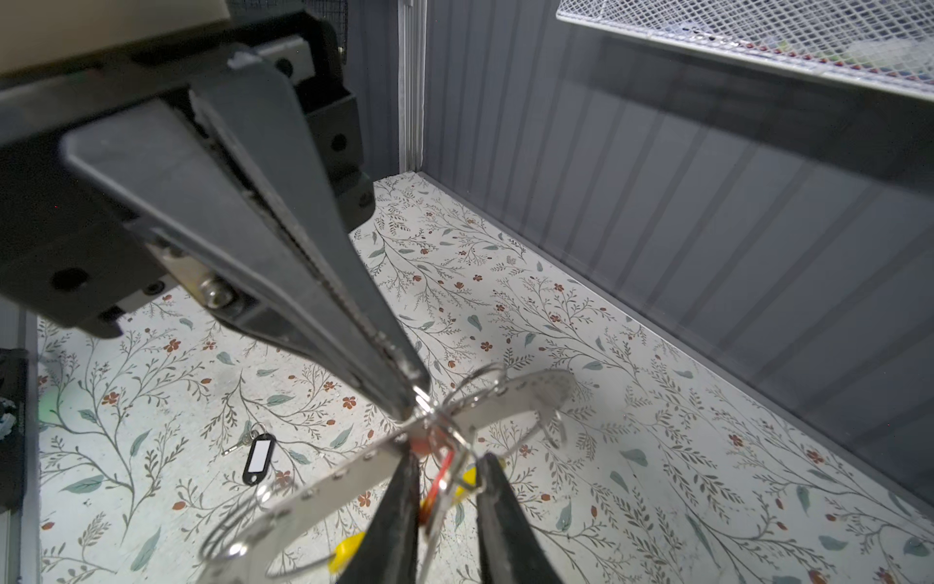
Query: Which side of the orange-red key tag at 439,480 needs a block so the black-framed key tag at 259,458 can't slide sideways into it, left or right, from the camera's view?
Result: Left
Query: If the arm picks up the black-framed key tag at 259,458 and sets it down on the orange-red key tag at 439,480, is its sideways motion in the image rightward?
Result: Yes
Query: Pulled directly away from the camera, would the orange-red key tag at 439,480 lead the way ahead of the black-framed key tag at 259,458?
Result: No
